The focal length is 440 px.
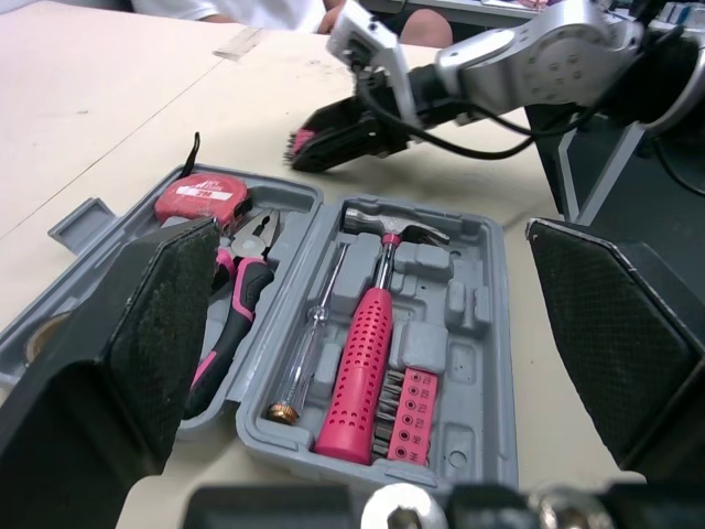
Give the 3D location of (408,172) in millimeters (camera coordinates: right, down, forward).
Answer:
(52, -85, 394)

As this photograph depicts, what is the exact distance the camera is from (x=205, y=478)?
17.8 centimetres

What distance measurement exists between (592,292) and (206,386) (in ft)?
0.57

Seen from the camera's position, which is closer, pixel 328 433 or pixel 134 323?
pixel 134 323

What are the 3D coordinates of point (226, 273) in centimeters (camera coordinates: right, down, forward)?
(-7.4, 0.5, 25.4)

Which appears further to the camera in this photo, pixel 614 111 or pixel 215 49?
pixel 215 49

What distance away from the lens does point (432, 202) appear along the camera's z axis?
360mm

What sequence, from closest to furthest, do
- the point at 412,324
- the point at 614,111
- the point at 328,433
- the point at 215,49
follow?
1. the point at 328,433
2. the point at 412,324
3. the point at 614,111
4. the point at 215,49

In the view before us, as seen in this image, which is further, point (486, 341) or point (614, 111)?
point (614, 111)

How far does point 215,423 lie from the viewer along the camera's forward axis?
0.631 ft

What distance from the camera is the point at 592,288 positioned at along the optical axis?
7.4cm

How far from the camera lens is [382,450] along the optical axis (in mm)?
182

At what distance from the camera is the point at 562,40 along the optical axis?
0.26m

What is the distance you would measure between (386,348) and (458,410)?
0.153 feet

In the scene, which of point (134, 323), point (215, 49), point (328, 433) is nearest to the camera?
point (134, 323)

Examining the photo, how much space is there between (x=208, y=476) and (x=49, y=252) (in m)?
0.21

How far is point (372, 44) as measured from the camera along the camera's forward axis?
0.29 metres

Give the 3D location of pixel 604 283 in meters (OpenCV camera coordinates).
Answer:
(0.042, 0.003, 0.070)

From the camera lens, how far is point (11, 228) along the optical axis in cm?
30.9

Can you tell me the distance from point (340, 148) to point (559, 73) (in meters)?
0.17

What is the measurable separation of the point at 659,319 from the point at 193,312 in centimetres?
7.7

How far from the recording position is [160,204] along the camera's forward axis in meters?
0.29

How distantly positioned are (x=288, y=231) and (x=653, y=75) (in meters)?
0.26
